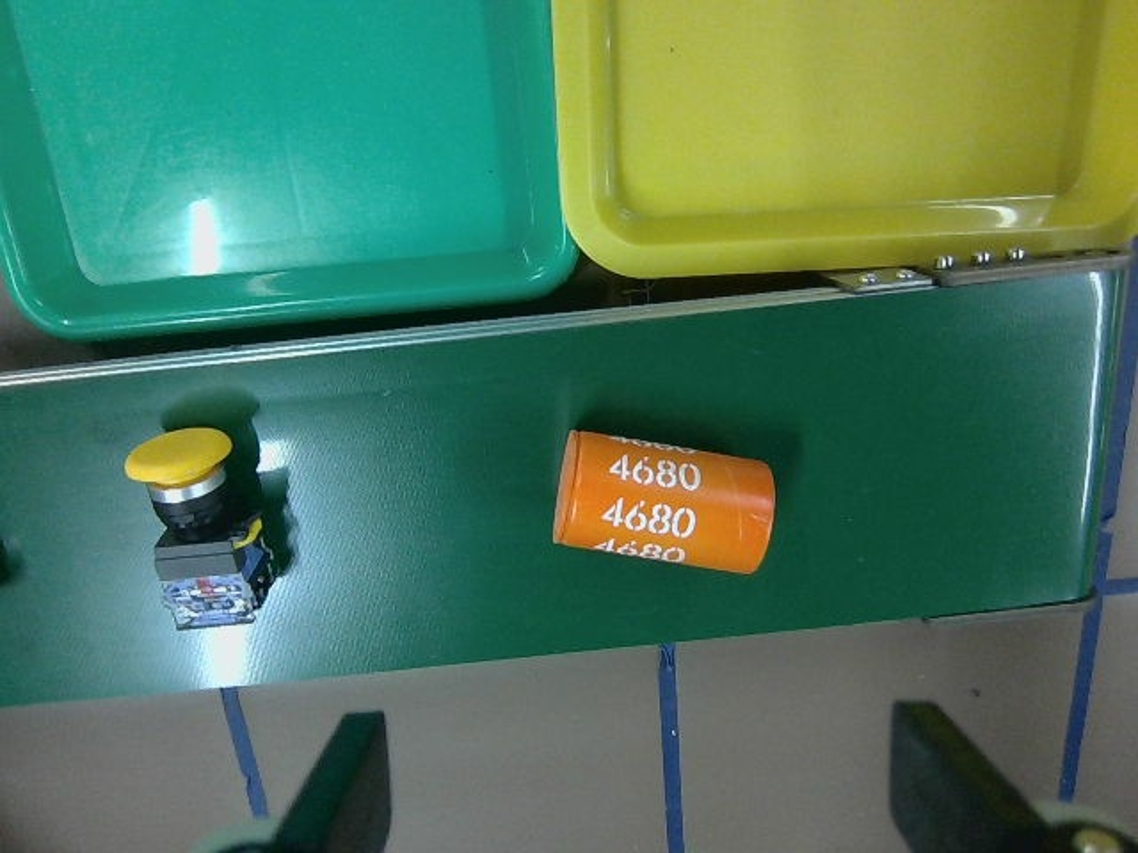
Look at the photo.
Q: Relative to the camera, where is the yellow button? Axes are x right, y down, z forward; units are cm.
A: (-15.0, 1.2, 31.7)
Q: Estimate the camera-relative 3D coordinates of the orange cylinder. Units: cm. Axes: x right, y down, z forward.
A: (2.3, 2.7, 31.6)
